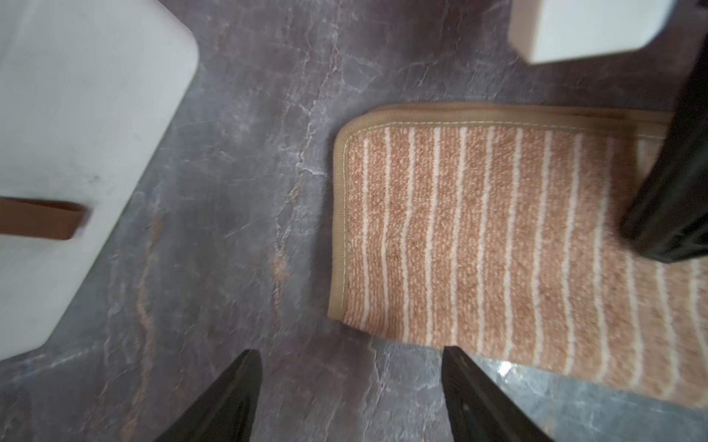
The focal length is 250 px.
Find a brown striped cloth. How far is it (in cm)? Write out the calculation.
Position in the image: (483, 255)
Edges: (517, 362), (529, 107)
Span in the image = sqrt((529 - 517)^2 + (362 - 107)^2) = 255 px
True span: about 12.4 cm
Distance = focal length * true span / span in the image = 250 * 12.4 / 255 = 12.2 cm
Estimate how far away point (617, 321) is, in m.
0.12
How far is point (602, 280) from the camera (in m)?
0.12
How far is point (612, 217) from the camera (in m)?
0.12
